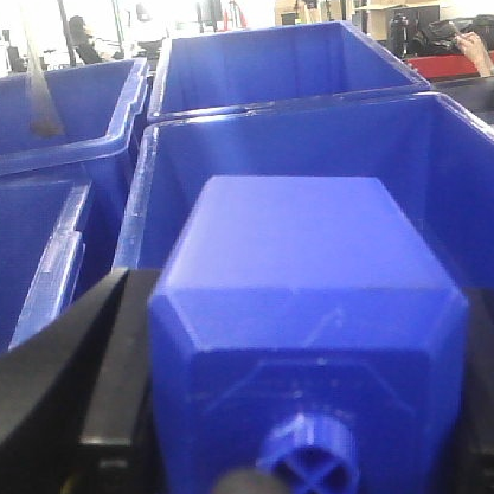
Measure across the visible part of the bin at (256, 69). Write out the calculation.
True span ≈ 35.1 cm
Endpoints: (154, 81), (391, 54)
Span in the image = √((391 − 154)² + (81 − 54)²) = 239 px
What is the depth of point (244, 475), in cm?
7.4
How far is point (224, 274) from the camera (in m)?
0.082
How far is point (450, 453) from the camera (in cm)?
8.0
